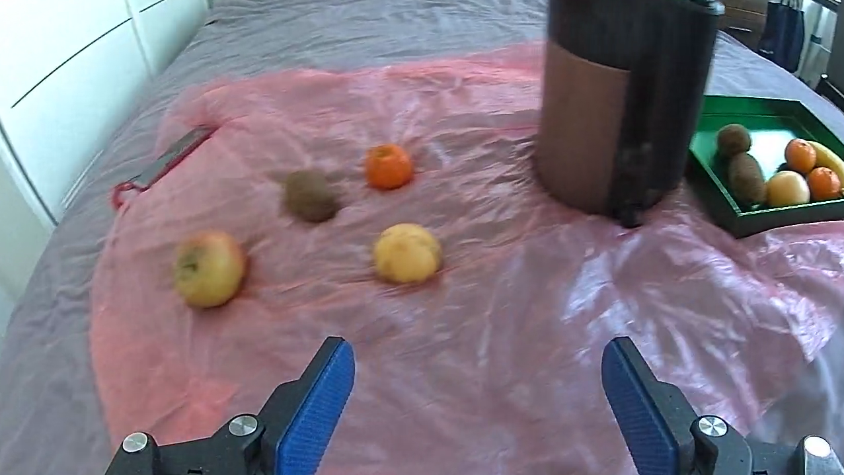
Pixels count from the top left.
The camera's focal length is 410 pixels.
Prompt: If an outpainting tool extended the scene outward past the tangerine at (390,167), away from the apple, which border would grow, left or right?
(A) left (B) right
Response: (B) right

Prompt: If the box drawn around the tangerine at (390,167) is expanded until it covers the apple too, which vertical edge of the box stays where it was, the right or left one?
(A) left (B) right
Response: (B) right

